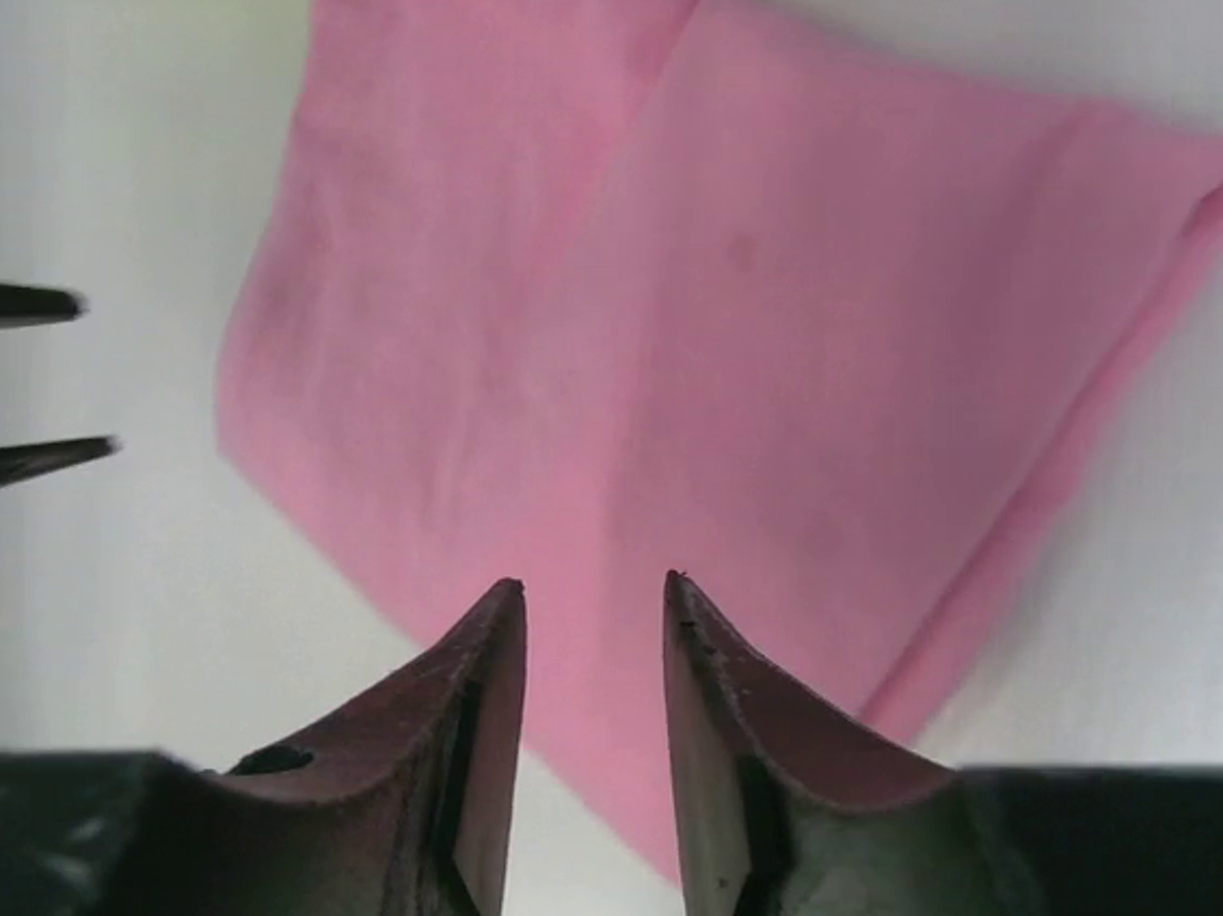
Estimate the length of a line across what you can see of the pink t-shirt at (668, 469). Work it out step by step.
Physical size: about 22.7 cm
Opposite edges: (573, 789), (803, 23)
Apparent size = sqrt((803 - 573)^2 + (789 - 23)^2) = 800 px
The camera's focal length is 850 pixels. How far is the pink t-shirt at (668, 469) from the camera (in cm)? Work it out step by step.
Depth = focal length * physical size / apparent size = 850 * 22.7 / 800 = 24.1 cm
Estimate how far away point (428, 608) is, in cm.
28.9
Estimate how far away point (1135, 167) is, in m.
0.181
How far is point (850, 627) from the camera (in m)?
0.216
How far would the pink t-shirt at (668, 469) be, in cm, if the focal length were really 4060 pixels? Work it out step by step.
Depth = focal length * physical size / apparent size = 4060 * 22.7 / 800 = 115.2 cm
